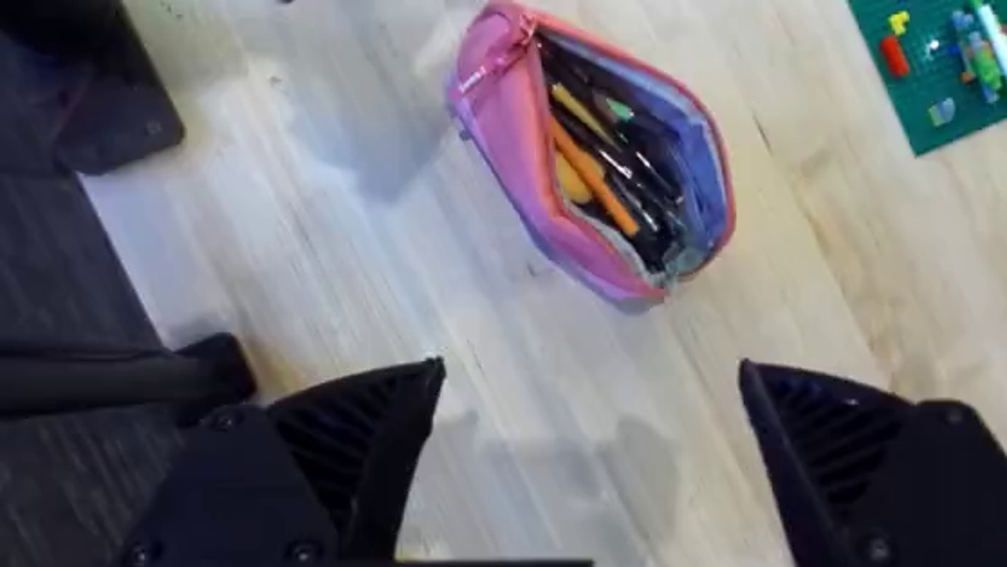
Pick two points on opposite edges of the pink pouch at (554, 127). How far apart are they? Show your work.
True span ≈ 21.4 cm
Edge pixels: (458, 58), (722, 247)
Span in the image = √((722 − 458)² + (247 − 58)²) = 325 px
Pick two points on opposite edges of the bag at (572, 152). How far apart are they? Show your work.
True span ≈ 12.6 cm
Edge pixels: (511, 199), (671, 79)
Span in the image = √((671 − 511)² + (199 − 79)²) = 200 px
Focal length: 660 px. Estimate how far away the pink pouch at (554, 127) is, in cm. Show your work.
Depth = focal length × true span / span in the image = 660 × 21.4 / 325 = 43.5 cm
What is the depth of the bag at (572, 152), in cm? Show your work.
Depth = focal length × true span / span in the image = 660 × 12.6 / 200 = 41.6 cm
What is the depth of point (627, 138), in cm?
44.5
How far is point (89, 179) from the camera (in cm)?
42.7
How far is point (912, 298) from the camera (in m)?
0.53
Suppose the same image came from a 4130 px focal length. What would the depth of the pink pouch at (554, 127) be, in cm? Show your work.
Depth = focal length × true span / span in the image = 4130 × 21.4 / 325 = 271.9 cm
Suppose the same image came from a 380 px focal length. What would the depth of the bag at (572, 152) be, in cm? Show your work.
Depth = focal length × true span / span in the image = 380 × 12.6 / 200 = 23.9 cm
